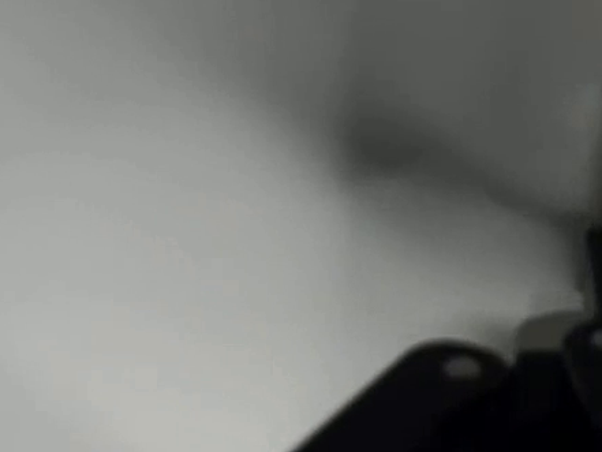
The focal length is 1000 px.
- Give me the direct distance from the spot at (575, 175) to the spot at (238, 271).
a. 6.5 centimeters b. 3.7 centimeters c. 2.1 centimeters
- a. 6.5 centimeters
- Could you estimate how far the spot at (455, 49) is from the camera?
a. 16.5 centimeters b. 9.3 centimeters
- a. 16.5 centimeters
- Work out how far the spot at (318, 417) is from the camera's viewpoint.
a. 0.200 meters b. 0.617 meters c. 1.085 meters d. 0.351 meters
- a. 0.200 meters
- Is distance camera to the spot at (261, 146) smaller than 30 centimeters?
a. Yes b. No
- a. Yes
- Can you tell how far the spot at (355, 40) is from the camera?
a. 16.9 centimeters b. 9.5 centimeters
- a. 16.9 centimeters
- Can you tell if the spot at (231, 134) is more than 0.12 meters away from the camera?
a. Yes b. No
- a. Yes
